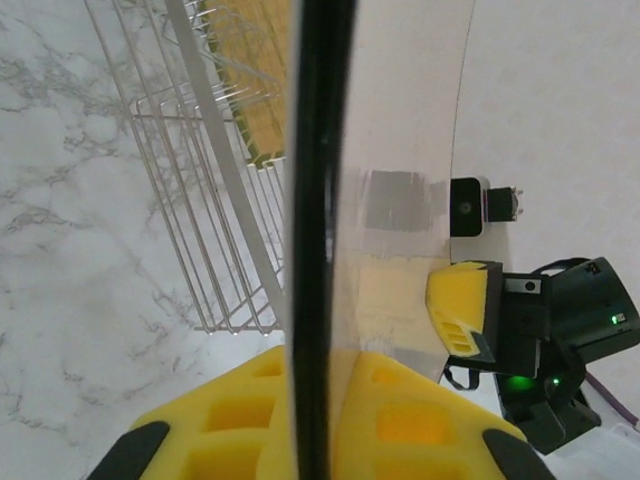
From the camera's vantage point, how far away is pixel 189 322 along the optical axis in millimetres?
400

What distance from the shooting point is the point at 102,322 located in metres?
0.310

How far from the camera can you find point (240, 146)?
0.519 meters

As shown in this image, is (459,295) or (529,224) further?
(529,224)

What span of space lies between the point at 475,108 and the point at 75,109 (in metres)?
0.583

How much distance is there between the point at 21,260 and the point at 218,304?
20.9 centimetres

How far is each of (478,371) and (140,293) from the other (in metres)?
0.260

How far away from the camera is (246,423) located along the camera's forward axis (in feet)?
0.236

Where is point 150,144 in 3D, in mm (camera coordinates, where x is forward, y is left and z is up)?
(399, 155, 87)

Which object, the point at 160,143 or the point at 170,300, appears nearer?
the point at 170,300

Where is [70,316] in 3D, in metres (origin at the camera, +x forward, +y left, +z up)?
(0.287, 0.165, -0.051)

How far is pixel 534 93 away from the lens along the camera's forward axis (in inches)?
26.55

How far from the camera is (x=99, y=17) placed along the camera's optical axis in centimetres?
38.6

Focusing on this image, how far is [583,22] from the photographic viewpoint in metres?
0.636

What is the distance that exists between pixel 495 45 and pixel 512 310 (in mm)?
555

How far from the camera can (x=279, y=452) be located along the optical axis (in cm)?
5.8

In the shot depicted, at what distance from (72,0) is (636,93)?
0.729 metres

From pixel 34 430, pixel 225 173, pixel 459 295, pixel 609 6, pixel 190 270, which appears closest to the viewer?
pixel 459 295

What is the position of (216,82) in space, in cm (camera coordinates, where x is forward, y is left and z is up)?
(54.0, 12.8, 19.5)

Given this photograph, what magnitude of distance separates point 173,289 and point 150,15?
11.12 inches

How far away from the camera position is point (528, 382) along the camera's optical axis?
339mm

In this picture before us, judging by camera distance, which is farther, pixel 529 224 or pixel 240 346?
pixel 529 224

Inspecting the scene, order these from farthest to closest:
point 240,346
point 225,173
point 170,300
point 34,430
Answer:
1. point 240,346
2. point 170,300
3. point 225,173
4. point 34,430
